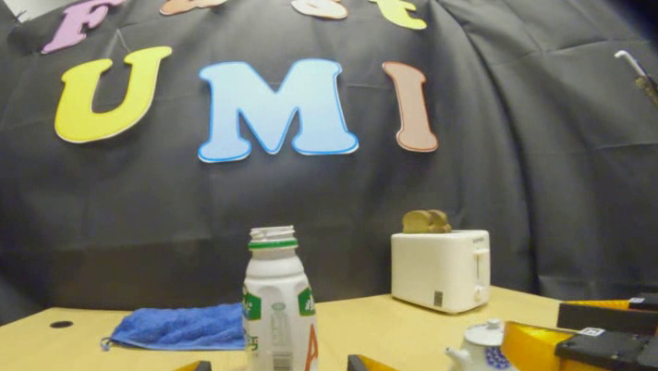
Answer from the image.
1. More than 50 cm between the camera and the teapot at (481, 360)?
No
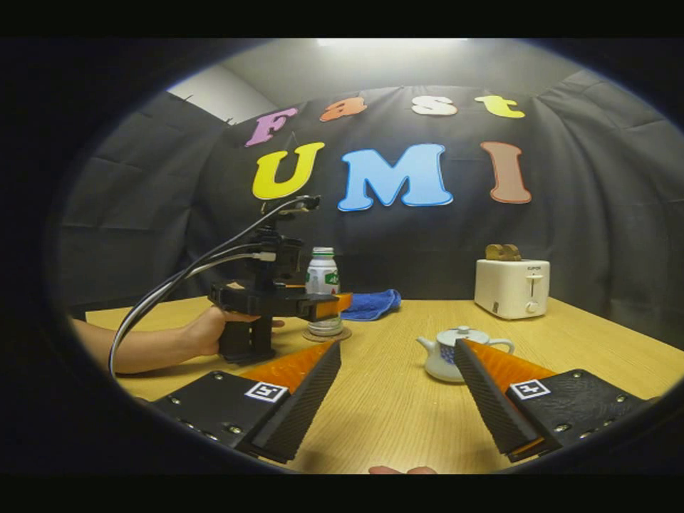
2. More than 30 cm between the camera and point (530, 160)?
Yes
